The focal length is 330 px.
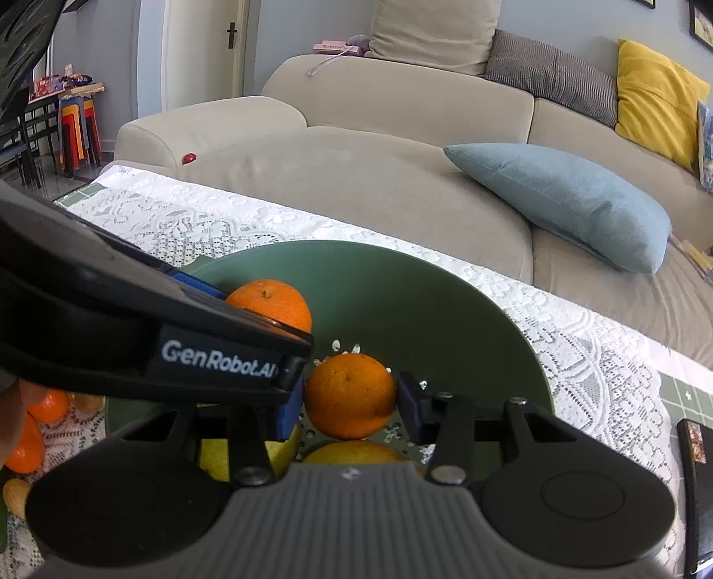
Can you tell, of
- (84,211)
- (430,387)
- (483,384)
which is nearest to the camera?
(483,384)

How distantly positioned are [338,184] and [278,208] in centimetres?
13.5

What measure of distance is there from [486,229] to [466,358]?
34.9 centimetres

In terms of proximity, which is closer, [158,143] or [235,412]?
[235,412]

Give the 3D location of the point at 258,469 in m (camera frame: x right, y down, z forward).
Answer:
(-0.018, 0.033, 0.057)

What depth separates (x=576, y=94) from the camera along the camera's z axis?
738 mm

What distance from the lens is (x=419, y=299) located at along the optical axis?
206 mm

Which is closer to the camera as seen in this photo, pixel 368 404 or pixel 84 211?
pixel 368 404

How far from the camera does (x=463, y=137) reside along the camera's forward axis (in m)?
0.91

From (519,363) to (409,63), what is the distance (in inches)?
45.49

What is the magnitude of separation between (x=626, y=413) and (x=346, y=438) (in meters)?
0.27

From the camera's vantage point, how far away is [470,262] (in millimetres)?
408

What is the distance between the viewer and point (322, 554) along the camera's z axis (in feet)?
0.12

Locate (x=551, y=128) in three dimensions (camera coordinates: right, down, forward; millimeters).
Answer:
(627, -537, 807)

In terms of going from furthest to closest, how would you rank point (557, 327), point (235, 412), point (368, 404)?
1. point (557, 327)
2. point (368, 404)
3. point (235, 412)

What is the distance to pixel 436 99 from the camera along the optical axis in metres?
0.91

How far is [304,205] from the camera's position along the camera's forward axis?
18.32 inches

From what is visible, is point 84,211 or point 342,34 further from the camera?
point 342,34

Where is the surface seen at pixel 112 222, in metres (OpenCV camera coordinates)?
(-0.341, -0.110, 0.378)

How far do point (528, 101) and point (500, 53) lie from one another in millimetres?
205

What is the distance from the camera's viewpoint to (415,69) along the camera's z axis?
909 millimetres

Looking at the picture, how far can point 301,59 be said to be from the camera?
3.400ft

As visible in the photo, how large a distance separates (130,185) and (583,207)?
767mm
